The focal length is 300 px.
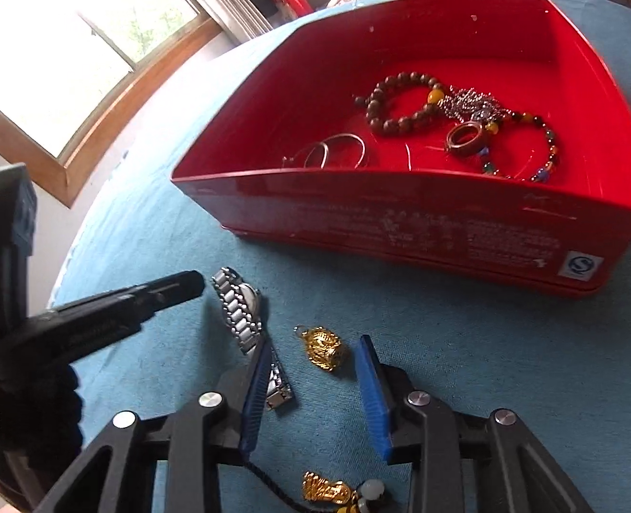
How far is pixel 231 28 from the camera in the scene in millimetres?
1432

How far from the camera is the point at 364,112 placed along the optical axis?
22.0 centimetres

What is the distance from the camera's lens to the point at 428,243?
0.376 ft

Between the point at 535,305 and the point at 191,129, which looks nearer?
the point at 535,305

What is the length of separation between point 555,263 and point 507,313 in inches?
1.39

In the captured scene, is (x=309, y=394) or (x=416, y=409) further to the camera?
(x=309, y=394)

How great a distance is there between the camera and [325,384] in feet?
0.444

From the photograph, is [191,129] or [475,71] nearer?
[475,71]

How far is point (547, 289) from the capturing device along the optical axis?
0.323 ft

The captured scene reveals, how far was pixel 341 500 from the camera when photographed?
3.93 inches

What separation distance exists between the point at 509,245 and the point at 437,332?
53mm

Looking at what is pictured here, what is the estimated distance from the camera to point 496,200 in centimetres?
7.5

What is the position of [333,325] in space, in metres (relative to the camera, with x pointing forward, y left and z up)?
(0.149, -0.009, -0.035)

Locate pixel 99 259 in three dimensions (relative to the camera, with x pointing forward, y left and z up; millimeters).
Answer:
(369, 335, -1)

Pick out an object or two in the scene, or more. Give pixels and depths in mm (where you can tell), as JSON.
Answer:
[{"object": "steel watch", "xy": [241, 313], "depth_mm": 172}, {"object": "brown bead bracelet", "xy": [402, 101]}, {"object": "gold pendant", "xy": [324, 349], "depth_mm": 136}, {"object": "window", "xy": [49, 52]}, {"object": "dark cord", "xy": [276, 490]}, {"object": "red box", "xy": [408, 228], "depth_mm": 112}]

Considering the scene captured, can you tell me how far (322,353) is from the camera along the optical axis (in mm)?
136

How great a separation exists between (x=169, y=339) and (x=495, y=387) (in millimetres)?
218

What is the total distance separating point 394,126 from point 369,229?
0.104 meters
